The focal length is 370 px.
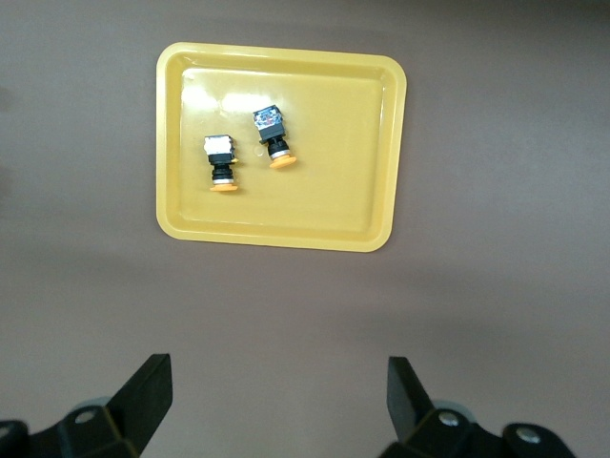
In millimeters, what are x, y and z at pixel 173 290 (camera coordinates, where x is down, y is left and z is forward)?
(92, 205, 565)

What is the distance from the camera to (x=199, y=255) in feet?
1.82

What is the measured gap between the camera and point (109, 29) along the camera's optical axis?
507 mm

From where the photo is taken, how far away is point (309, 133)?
20.73 inches

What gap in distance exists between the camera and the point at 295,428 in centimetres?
59.9

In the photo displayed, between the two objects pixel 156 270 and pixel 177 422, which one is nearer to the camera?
pixel 156 270

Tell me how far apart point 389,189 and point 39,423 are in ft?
2.22

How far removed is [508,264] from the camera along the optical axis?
1.810ft

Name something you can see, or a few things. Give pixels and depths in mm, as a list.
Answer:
- yellow tray (371, 143): 528 mm

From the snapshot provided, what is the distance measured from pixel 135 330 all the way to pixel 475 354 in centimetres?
53.4

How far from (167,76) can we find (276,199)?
222mm

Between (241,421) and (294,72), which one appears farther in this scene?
(241,421)

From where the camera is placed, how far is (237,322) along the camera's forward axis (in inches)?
22.48

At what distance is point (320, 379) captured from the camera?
0.58 metres

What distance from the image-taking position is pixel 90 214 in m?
0.55

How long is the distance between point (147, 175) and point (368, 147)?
32.4 cm

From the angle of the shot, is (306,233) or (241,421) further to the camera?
(241,421)

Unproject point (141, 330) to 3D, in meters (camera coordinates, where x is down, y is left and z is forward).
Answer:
(0.157, 0.260, 0.576)
